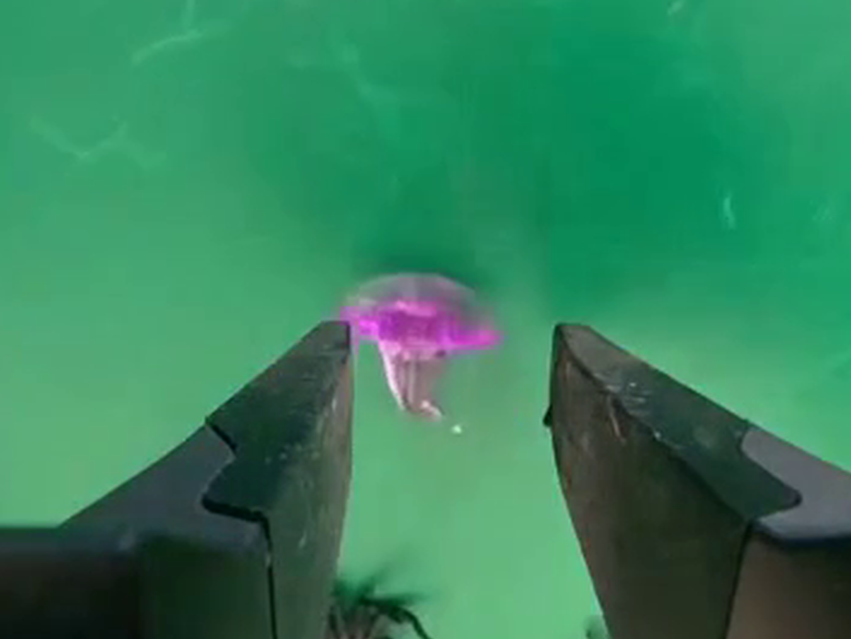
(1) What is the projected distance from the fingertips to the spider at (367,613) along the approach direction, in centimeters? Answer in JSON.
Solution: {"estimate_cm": 1.2}
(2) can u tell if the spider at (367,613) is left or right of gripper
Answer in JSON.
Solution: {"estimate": "left"}
